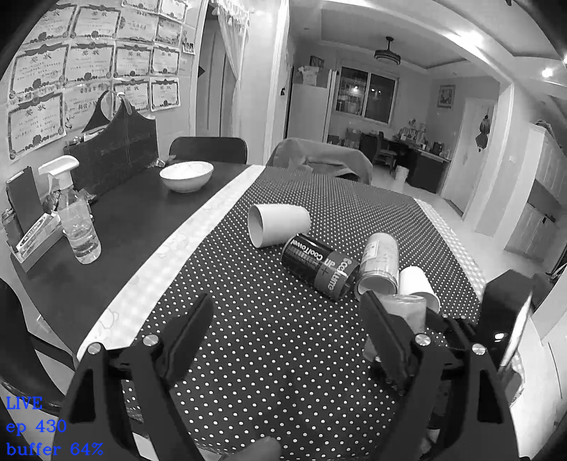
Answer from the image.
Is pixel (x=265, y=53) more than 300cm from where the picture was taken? No
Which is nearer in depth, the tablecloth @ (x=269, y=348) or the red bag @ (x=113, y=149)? The tablecloth is nearer the lens.
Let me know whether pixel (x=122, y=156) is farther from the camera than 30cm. Yes
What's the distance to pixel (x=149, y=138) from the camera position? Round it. It's about 72cm away.
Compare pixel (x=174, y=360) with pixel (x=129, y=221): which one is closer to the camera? I'd say pixel (x=174, y=360).
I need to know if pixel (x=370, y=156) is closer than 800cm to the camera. Yes
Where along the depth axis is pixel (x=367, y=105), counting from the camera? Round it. 397cm, roughly.
